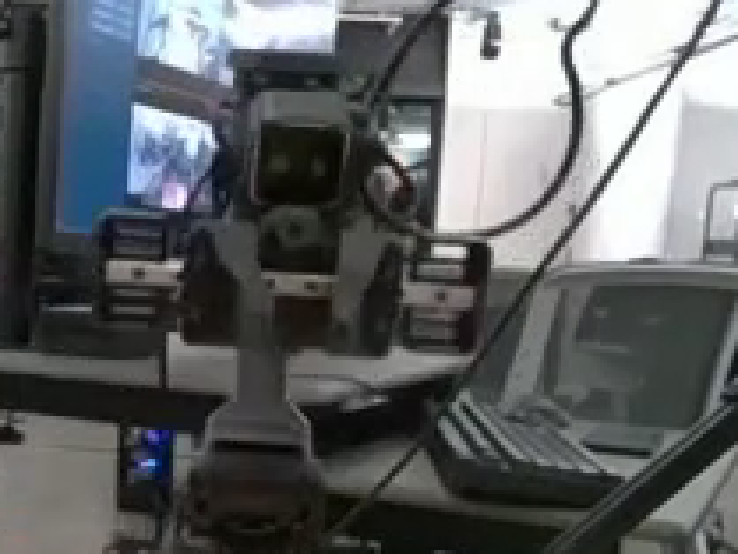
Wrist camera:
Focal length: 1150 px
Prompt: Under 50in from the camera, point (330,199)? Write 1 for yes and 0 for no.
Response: 1

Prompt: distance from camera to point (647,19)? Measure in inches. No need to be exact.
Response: 201

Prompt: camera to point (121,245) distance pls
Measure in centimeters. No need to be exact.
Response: 53

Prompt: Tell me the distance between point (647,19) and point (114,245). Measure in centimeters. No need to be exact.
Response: 483

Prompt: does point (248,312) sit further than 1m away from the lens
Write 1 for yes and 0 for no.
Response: 0

